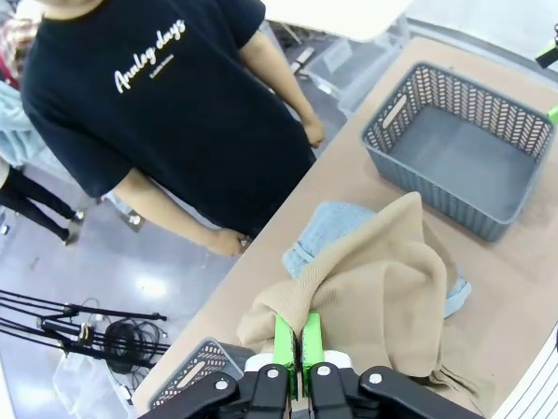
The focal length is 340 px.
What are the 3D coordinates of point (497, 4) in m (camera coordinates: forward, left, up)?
(1.271, -1.146, 1.079)

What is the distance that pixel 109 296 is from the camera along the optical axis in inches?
82.32

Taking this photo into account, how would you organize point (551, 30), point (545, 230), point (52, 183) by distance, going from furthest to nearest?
point (52, 183) → point (551, 30) → point (545, 230)

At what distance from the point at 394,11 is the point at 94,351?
5.946ft

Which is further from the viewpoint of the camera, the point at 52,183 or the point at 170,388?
the point at 52,183

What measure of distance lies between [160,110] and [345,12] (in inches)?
28.45

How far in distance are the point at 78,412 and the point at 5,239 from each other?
2938 mm

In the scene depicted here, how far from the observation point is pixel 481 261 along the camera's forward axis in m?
0.51

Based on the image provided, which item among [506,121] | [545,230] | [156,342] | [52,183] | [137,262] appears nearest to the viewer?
[545,230]

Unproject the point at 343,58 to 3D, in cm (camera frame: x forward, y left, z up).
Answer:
(195.9, -40.5, 94.9)

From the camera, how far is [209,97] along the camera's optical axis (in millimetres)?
564

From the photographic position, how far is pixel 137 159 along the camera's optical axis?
56.2cm

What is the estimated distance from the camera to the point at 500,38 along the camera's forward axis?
57.75 inches

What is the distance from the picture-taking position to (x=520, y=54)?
4.736 ft

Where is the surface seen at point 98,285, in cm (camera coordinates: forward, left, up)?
(218.4, 131.3, -55.0)

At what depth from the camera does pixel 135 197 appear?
607 mm

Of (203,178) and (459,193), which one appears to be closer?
(459,193)

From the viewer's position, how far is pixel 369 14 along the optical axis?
0.87 m

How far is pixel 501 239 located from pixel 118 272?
2233 mm

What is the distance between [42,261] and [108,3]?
3.16 meters

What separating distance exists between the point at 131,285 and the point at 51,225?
1.03 metres

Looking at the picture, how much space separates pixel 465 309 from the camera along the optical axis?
49.5 centimetres

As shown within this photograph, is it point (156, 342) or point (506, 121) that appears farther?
point (156, 342)
